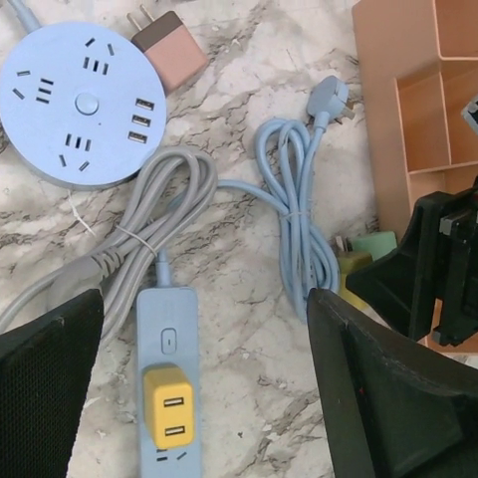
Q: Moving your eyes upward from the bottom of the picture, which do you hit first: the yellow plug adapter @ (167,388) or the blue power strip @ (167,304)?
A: the yellow plug adapter
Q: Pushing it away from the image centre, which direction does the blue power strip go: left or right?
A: left
